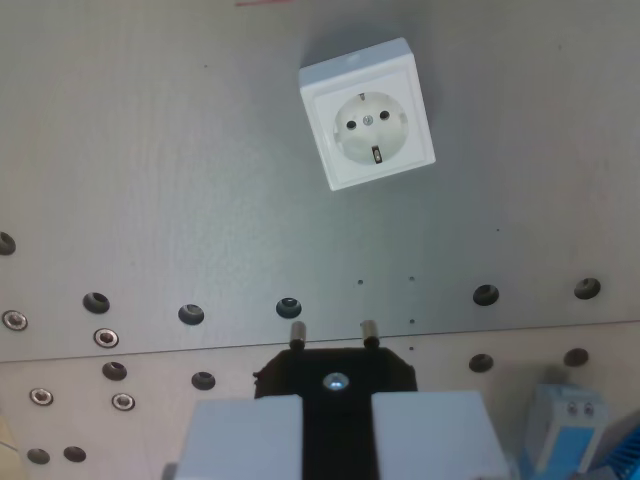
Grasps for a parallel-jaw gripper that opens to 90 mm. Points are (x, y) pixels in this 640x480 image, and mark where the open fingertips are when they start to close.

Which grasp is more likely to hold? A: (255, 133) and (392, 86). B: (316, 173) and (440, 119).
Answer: B

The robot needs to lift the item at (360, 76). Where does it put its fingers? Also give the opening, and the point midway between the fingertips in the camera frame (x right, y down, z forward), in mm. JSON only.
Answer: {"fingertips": [[297, 131], [437, 90]], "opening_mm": 83, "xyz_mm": [25, -77, 349]}

